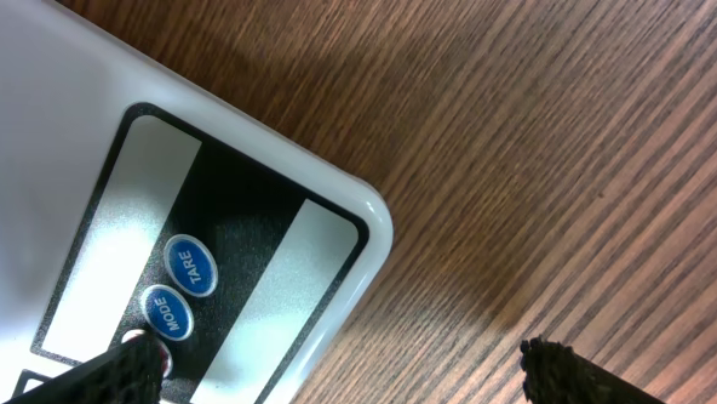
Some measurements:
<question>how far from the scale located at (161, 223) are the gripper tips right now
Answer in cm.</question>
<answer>5.3 centimetres</answer>
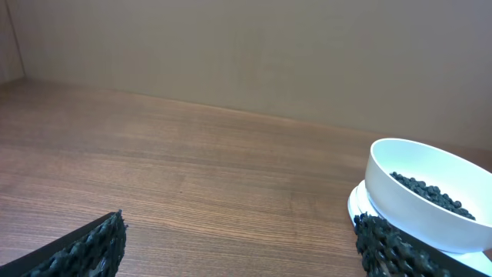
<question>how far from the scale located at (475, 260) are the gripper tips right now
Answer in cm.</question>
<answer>33.2 centimetres</answer>
